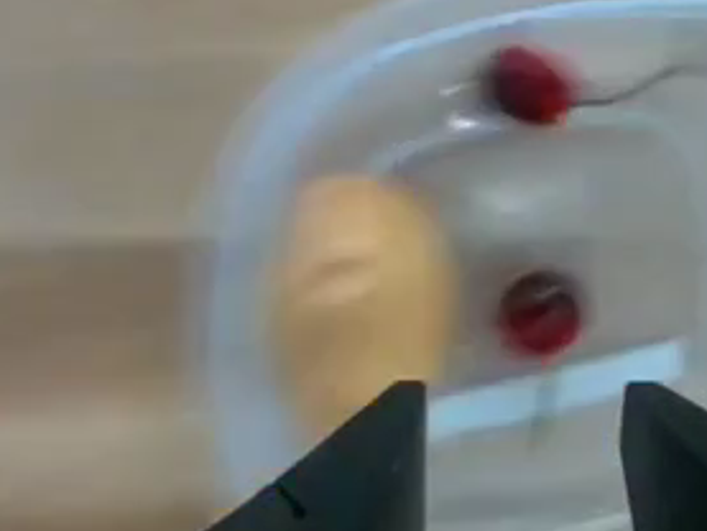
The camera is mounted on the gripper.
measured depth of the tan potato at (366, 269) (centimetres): 17.1
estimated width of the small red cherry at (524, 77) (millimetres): 24
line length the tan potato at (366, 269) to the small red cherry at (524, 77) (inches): 2.8
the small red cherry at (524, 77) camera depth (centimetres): 20.8
